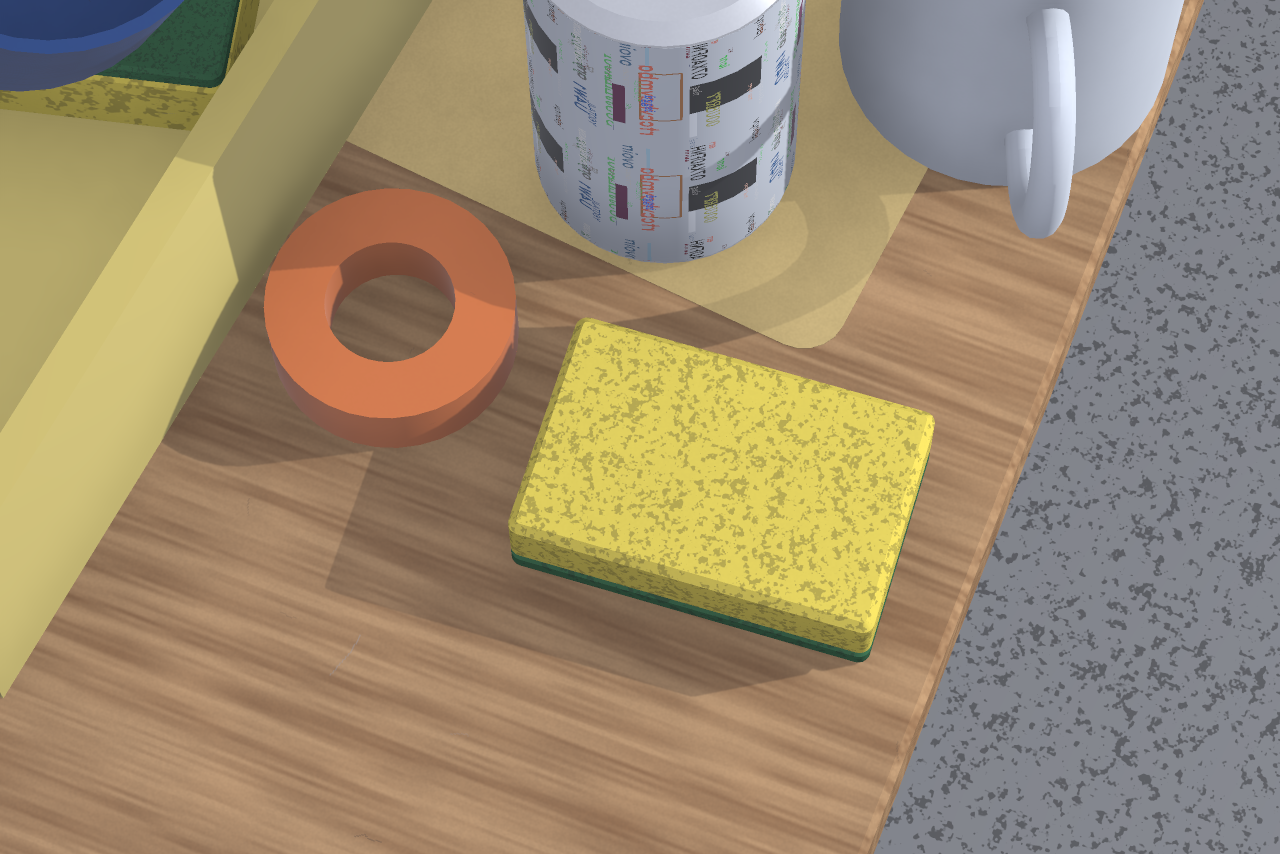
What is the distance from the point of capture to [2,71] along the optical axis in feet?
2.84

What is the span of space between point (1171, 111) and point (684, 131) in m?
1.04

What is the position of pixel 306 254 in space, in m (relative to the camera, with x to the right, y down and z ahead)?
(-0.082, -0.042, 0.921)

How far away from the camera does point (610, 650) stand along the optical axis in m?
0.90

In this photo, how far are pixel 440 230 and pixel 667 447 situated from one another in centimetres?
8.2

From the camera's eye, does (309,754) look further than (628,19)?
Yes

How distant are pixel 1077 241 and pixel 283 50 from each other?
0.21 metres

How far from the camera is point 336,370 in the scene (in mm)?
909

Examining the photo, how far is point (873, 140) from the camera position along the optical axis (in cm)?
95.3

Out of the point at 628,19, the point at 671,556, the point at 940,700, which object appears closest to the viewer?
the point at 628,19

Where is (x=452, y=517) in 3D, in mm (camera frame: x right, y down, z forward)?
(-46, 22, 915)

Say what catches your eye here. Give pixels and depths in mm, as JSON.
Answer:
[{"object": "mug", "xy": [988, 79], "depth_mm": 897}]

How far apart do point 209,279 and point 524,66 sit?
11.1 cm

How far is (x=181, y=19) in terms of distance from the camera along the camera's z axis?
0.93 m

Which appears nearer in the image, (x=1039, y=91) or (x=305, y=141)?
(x=1039, y=91)

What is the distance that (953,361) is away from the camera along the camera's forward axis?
929 mm

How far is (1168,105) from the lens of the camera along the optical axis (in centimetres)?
187.7

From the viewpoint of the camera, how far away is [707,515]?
2.914ft
